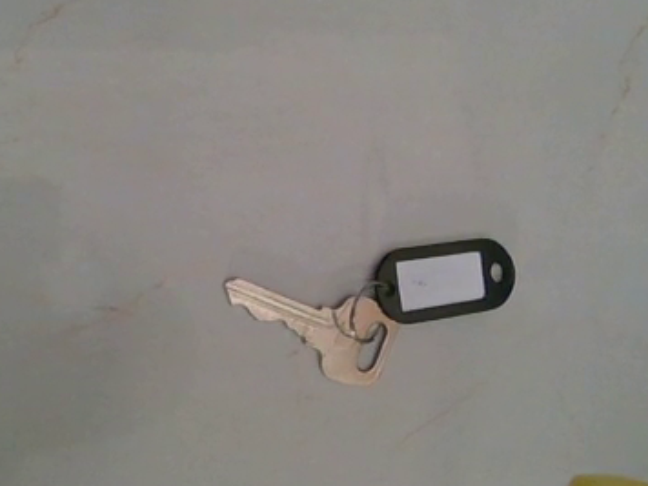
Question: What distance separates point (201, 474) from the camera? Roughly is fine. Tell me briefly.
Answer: About 19 centimetres from the camera.

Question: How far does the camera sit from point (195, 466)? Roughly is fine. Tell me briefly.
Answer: Maybe 19 centimetres.

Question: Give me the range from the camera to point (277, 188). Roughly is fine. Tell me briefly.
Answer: Roughly 19 centimetres from the viewpoint.

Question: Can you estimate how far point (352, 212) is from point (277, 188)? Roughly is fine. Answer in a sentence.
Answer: They're about 2 centimetres apart.

